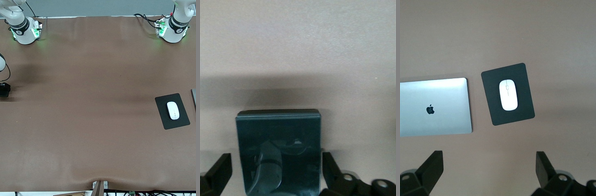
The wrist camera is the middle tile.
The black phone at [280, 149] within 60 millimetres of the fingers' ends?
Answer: Yes
